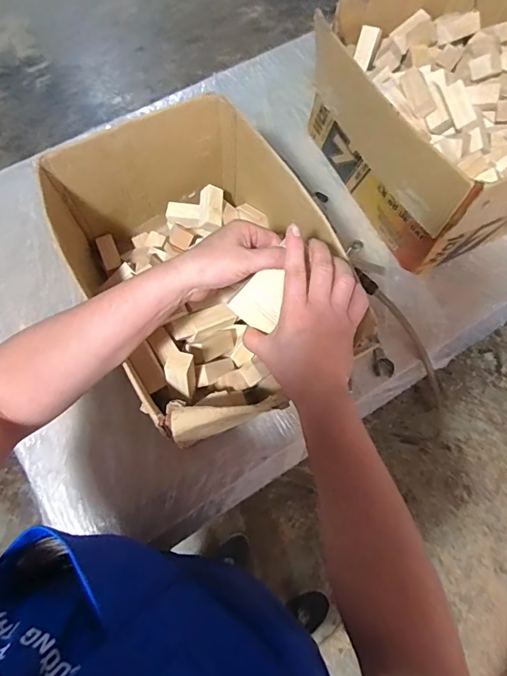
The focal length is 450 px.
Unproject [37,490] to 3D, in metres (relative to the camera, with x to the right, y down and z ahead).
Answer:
(-0.296, 0.209, 0.602)

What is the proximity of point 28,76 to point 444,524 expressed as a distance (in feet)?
7.839

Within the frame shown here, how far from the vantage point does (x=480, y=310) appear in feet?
2.420

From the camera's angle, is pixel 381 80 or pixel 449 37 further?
pixel 449 37

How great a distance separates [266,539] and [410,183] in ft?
3.377

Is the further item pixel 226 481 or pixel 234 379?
pixel 226 481

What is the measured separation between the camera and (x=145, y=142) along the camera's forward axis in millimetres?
563

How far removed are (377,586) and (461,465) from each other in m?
1.291

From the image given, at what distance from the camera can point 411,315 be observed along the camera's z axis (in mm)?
696

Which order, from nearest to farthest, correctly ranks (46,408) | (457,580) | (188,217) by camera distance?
(46,408), (188,217), (457,580)

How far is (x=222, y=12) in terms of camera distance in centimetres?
210.9

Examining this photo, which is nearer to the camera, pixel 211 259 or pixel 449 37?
pixel 211 259

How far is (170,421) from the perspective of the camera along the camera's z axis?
42.8 centimetres

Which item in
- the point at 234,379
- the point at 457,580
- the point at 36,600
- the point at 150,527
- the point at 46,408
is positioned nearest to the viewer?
the point at 36,600

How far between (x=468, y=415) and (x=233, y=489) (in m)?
1.101

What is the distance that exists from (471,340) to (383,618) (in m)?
0.547

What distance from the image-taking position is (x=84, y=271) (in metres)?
0.671

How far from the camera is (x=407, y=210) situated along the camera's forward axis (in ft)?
2.158

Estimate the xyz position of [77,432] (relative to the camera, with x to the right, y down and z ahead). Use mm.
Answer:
(-245, 132, 612)

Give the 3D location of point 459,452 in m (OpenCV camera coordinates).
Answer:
(0.651, 0.363, 1.449)

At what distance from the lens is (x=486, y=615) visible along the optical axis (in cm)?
125.3

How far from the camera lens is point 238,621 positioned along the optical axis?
0.315 m

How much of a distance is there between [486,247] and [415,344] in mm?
233
